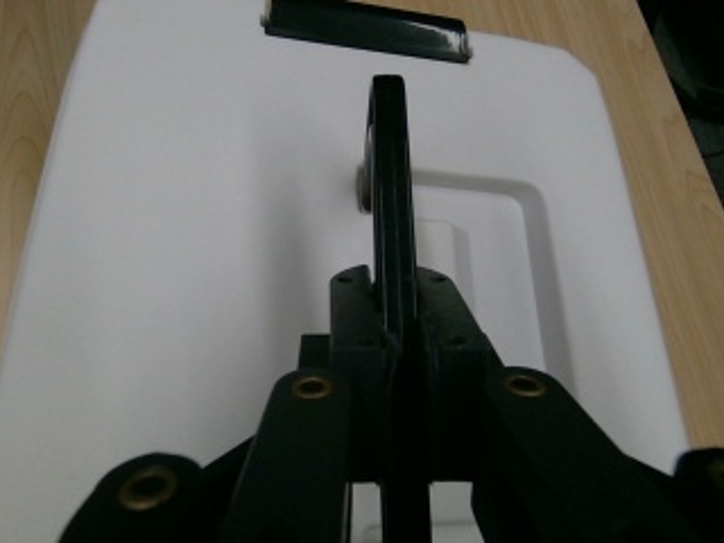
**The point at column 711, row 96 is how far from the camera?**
around 1.375 m

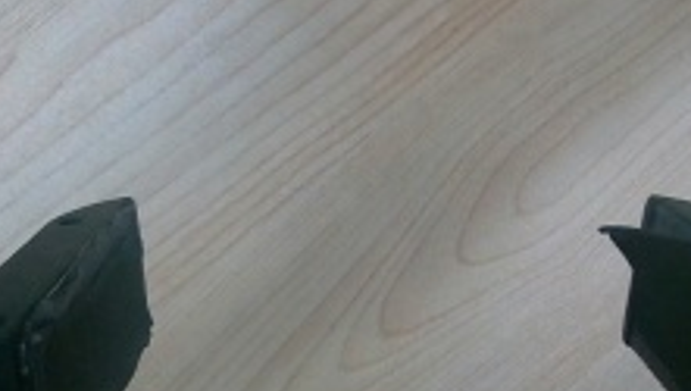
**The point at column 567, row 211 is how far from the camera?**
around 0.200 m

